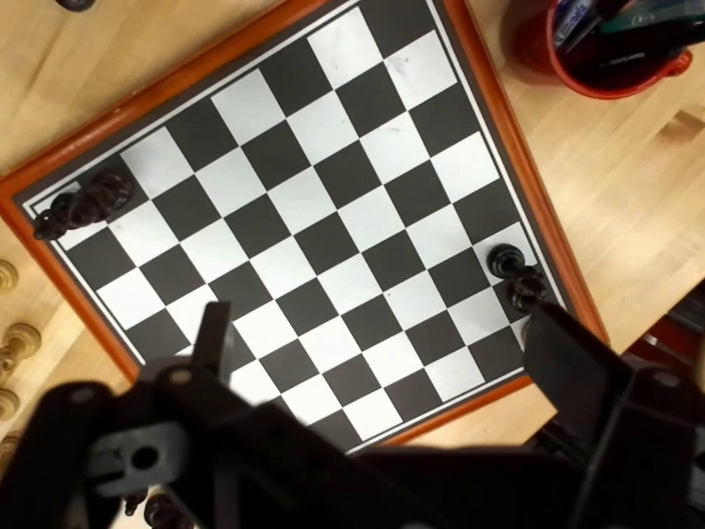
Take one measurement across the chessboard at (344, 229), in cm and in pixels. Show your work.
Physical size ≈ 37.0 cm
Edges: (120, 366), (515, 126)
Size in pixels = √((515 − 120)² + (366 − 126)²) = 462 px
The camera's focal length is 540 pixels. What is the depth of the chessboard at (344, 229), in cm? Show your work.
Depth = focal length × physical size / size in pixels = 540 × 37.0 / 462 = 43.2 cm
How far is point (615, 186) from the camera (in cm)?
43.8
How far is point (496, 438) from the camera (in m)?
0.513
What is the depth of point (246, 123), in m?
0.395
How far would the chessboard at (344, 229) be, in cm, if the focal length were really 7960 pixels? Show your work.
Depth = focal length × physical size / size in pixels = 7960 × 37.0 / 462 = 637.5 cm
